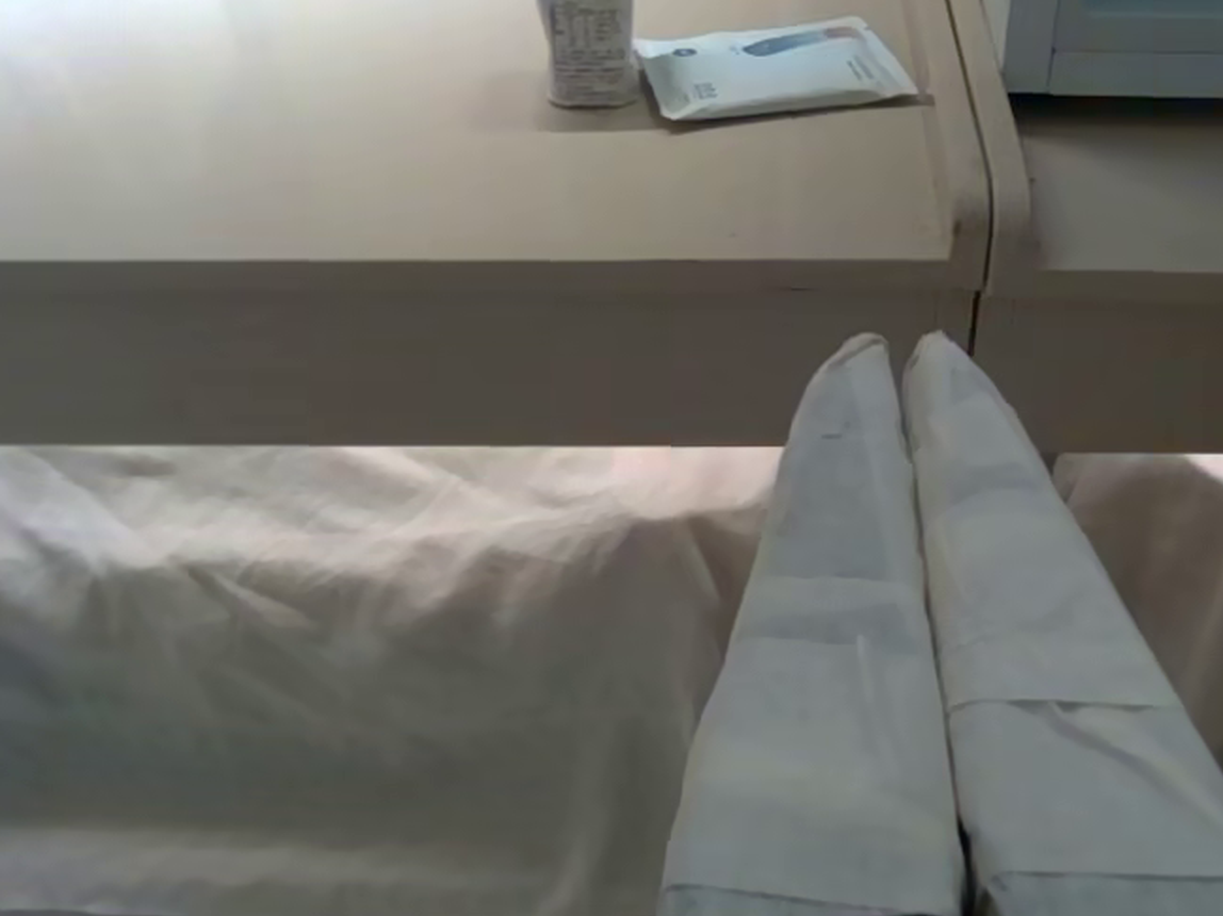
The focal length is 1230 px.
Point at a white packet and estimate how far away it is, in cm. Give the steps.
Position in the image: (796, 68)
Edge pixels: (651, 83), (894, 56)
Apparent span = √((894 − 651)² + (83 − 56)²) = 244 px
True span ≈ 12.1 cm
Distance from the camera = focal length × true span ÷ apparent span = 1230 × 12.1 ÷ 244 = 61.0 cm
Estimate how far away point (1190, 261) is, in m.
0.481
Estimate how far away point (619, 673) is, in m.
0.779
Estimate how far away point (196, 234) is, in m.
0.489
